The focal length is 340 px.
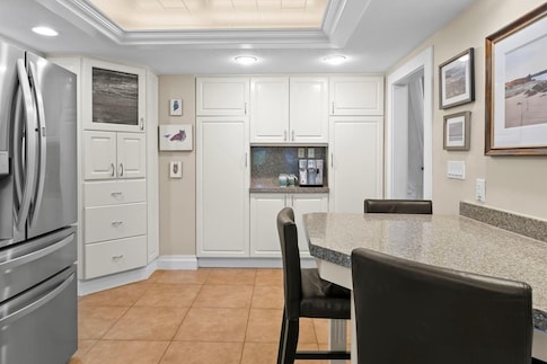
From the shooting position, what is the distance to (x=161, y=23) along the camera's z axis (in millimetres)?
2836

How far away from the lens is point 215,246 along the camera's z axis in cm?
384

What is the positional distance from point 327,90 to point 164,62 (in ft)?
5.73

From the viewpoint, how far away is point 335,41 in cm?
265

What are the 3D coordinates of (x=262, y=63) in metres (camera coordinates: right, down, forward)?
(-0.11, -1.19, 3.28)

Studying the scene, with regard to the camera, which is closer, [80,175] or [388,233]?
[388,233]

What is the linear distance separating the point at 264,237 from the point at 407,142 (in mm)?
1877

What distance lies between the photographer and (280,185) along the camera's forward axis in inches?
154

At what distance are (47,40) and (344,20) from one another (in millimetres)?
2334

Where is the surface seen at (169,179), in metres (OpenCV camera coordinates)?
(-1.17, -0.03, 3.80)

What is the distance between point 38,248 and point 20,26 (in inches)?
67.3

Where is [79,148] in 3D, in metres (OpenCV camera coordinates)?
(-1.76, -0.31, 3.02)

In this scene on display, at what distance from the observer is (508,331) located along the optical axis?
2.20 feet

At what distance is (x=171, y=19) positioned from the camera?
9.13ft

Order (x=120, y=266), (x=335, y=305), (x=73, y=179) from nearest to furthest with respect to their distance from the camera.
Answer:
(x=335, y=305) → (x=73, y=179) → (x=120, y=266)

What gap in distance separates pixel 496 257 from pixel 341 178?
2602 mm

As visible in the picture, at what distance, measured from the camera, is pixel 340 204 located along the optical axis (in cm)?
375

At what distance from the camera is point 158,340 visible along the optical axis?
7.87 feet

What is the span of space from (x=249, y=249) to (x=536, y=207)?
9.18ft

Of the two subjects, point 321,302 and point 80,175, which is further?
point 80,175

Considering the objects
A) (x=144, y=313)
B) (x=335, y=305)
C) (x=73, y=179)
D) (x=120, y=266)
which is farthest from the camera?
(x=120, y=266)

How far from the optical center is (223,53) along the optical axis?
9.63 feet

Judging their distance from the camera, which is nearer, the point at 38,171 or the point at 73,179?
the point at 38,171
